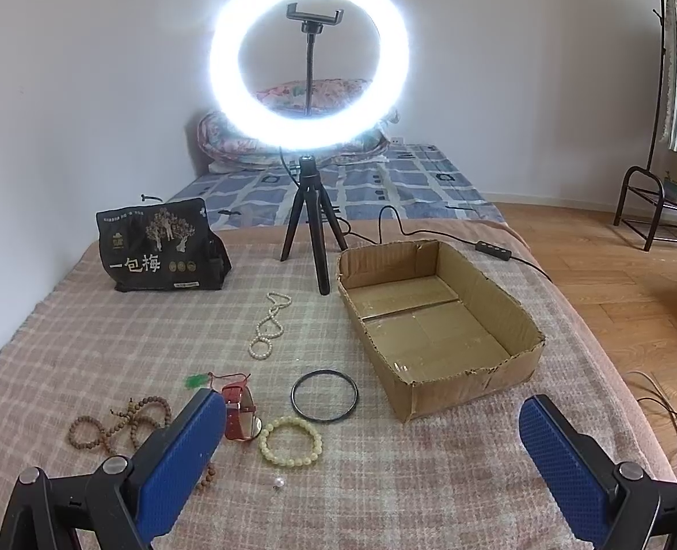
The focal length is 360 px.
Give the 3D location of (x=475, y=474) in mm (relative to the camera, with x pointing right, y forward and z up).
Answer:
(117, 258, -175)

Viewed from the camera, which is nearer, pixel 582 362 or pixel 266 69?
pixel 582 362

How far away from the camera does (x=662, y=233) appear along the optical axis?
4.656 ft

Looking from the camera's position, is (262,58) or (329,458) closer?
(329,458)

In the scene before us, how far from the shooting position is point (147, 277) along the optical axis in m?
0.549

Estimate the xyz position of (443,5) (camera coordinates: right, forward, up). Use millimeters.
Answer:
(471, 1297, 1323)

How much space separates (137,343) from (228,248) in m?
0.286

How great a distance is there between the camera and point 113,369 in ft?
1.299

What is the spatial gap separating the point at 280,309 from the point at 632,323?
3.643 ft

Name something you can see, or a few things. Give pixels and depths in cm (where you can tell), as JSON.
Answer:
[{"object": "wooden floor", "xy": [655, 304], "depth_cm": 92.6}, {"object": "black bangle", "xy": [325, 396]}, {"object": "cream bead bracelet", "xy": [291, 440]}, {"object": "empty cardboard box", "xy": [436, 327], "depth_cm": 43.3}]

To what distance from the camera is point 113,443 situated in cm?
29.9

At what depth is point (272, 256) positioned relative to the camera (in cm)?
63.8

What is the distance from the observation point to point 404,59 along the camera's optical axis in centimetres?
40.5

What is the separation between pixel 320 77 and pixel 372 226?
3.855 ft

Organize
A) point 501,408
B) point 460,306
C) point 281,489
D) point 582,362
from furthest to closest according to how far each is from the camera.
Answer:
point 460,306
point 582,362
point 501,408
point 281,489

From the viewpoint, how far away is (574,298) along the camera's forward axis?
100.3 centimetres

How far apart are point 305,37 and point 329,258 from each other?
1373 millimetres

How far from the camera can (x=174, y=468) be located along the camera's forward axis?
7.3 cm
